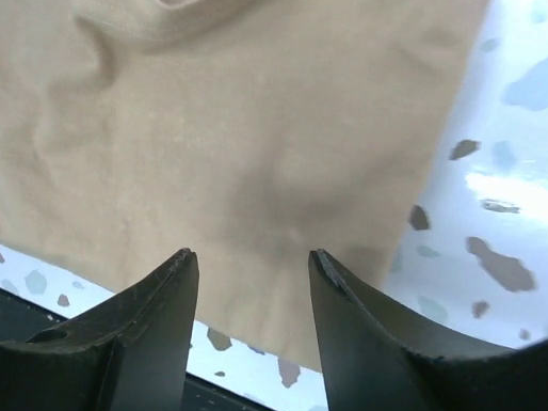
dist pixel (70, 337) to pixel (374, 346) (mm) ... 52
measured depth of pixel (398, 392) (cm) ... 6.0
